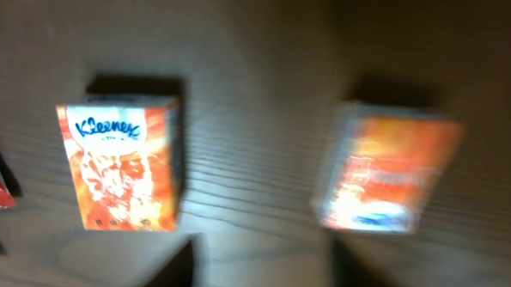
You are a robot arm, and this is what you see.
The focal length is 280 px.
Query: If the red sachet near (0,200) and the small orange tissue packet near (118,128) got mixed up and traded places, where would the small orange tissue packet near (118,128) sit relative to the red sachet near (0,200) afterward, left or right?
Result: left
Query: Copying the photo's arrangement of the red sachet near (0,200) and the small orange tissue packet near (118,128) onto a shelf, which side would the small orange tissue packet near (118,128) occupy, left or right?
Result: right
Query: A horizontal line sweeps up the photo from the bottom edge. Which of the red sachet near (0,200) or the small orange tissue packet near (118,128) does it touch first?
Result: the red sachet
